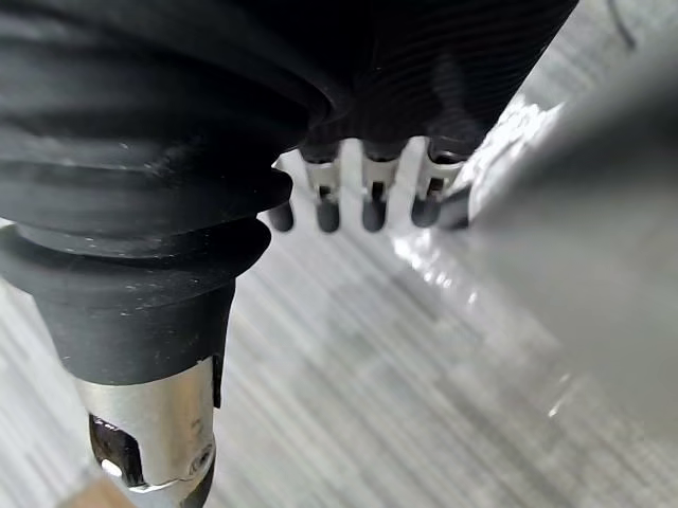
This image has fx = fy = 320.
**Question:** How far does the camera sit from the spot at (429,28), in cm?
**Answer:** About 6.9 cm

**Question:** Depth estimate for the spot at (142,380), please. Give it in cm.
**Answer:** About 7.9 cm

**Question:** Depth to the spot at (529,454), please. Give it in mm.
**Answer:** About 570 mm

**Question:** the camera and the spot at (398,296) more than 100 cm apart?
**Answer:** Nope

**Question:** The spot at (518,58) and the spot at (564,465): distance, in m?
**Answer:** About 0.720 m

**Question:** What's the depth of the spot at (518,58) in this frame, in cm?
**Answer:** About 7.9 cm

